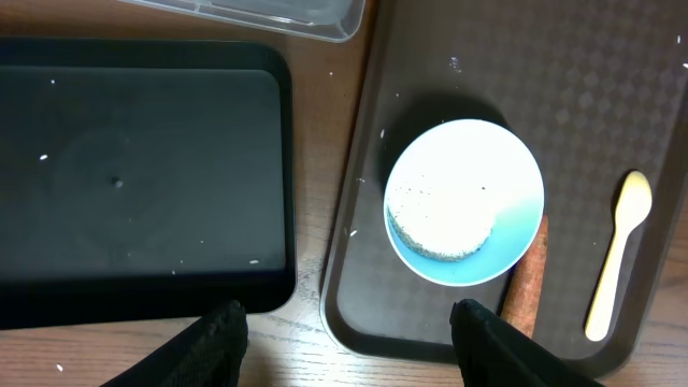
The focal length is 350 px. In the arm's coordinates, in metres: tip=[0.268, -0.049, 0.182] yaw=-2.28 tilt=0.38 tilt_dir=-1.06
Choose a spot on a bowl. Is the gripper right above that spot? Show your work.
Bowl: pixel (467, 160)
Where the gripper would land: (312, 210)
Offset right in the picture ≈ 0.124 m
Offset up in the picture ≈ 0.043 m
Picture right, in the arm's axes = (cos(yaw), sin(yaw)) = (cos(-2.28), sin(-2.28)) = (-0.651, -0.759)
Picture up, in the arm's axes = (-sin(yaw), cos(yaw)) = (0.759, -0.651)
Move = offset right × picture right + offset up × picture up = 0.124 × (-0.651, -0.759) + 0.043 × (0.759, -0.651) = (-0.048, -0.122) m
Target = tip + move = (0.268, -0.049) + (-0.048, -0.122) = (0.220, -0.171) m
Length of the move = √((-0.048)² + (-0.122)²) = 0.131 m
Lined up (within 0.02 m)? 0.131 ≥ 0.02, so no
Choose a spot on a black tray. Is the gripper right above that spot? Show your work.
Black tray: pixel (158, 116)
Where the gripper would land: (312, 210)
Offset right in the picture ≈ -0.115 m
Offset up in the picture ≈ 0.073 m
Picture right, in the arm's axes = (cos(yaw), sin(yaw)) = (cos(-2.28), sin(-2.28)) = (-0.651, -0.759)
Picture up, in the arm's axes = (-sin(yaw), cos(yaw)) = (0.759, -0.651)
Move = offset right × picture right + offset up × picture up = -0.115 × (-0.651, -0.759) + 0.073 × (0.759, -0.651) = (0.130, 0.040) m
Target = tip + move = (0.268, -0.049) + (0.130, 0.040) = (0.398, -0.009) m
Length of the move = √(0.130² + 0.040²) = 0.136 m
Lined up (within 0.02 m)? 0.136 ≥ 0.02, so no
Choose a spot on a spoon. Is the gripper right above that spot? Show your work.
Spoon: pixel (634, 203)
Where the gripper would land: (312, 210)
Offset right in the picture ≈ 0.288 m
Offset up in the picture ≈ 0.007 m
Picture right, in the arm's axes = (cos(yaw), sin(yaw)) = (cos(-2.28), sin(-2.28)) = (-0.651, -0.759)
Picture up, in the arm's axes = (-sin(yaw), cos(yaw)) = (0.759, -0.651)
Move = offset right × picture right + offset up × picture up = 0.288 × (-0.651, -0.759) + 0.007 × (0.759, -0.651) = (-0.182, -0.223) m
Target = tip + move = (0.268, -0.049) + (-0.182, -0.223) = (0.086, -0.272) m
Length of the move = √((-0.182)² + (-0.223)²) = 0.288 m
Lined up (within 0.02 m)? 0.288 ≥ 0.02, so no
